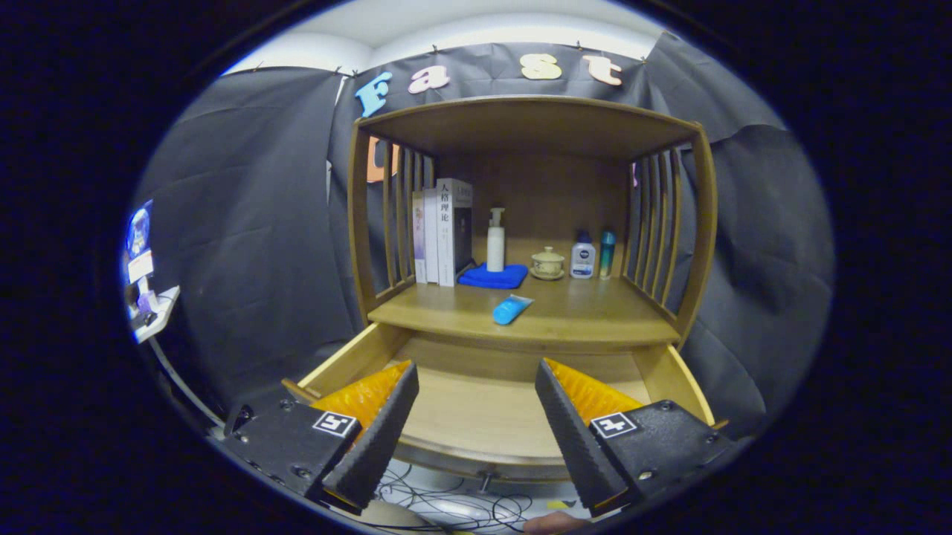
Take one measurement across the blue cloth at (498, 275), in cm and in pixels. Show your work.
True size ≈ 14.3 cm
Opposite edges: (463, 274), (524, 277)
Apparent size = sqrt((524 - 463)^2 + (277 - 274)^2) = 61 px
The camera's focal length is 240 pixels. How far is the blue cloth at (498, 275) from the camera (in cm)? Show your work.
Depth = focal length * true size / apparent size = 240 * 14.3 / 61 = 56.3 cm
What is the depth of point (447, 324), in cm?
35.4
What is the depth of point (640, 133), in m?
0.286
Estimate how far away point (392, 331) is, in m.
0.422
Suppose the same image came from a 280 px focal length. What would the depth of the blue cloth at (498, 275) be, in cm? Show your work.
Depth = focal length * true size / apparent size = 280 * 14.3 / 61 = 65.6 cm
